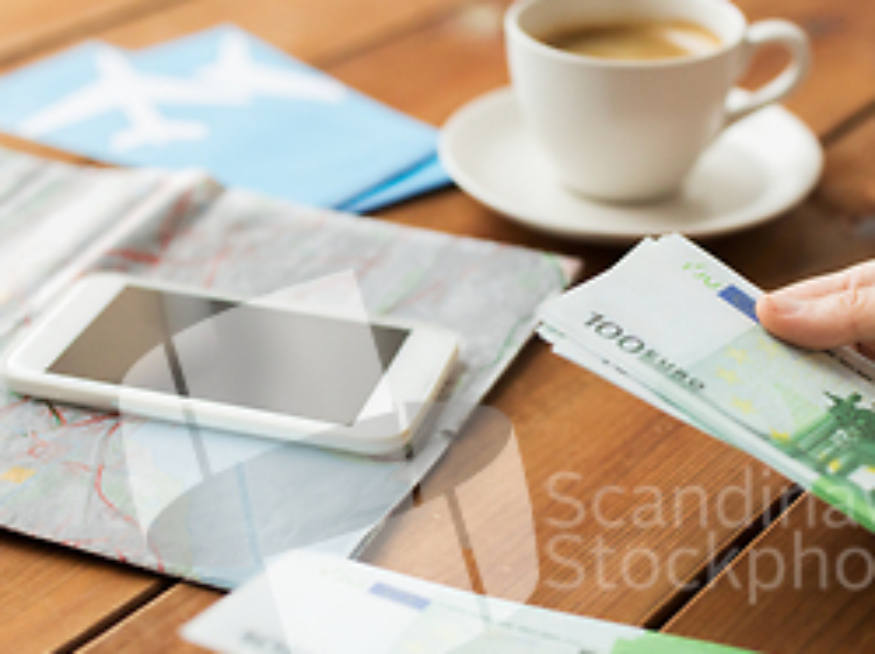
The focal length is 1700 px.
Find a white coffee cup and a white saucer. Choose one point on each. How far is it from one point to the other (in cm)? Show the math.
White coffee cup: pixel (638, 96), depth ≈ 54.4 cm
White saucer: pixel (698, 208), depth ≈ 58.3 cm
Offset in the image plane ≈ 3.7 cm
Depth offset = 58.3 − 54.4 = 3.9 cm
Distance = √(offset in the image plane² + depth offset²) = √(3.7² + 3.9²) = 5.4 cm
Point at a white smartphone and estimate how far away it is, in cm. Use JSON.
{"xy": [232, 365], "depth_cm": 48.6}
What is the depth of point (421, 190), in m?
0.594
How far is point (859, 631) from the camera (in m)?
0.426
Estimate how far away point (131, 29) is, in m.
0.694
